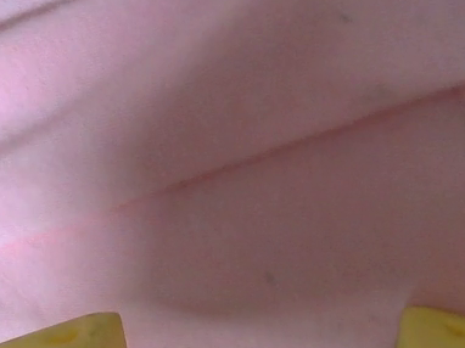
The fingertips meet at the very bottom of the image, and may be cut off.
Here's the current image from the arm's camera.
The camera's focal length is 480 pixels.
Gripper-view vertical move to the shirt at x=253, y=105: up
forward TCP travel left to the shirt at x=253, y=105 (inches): 1
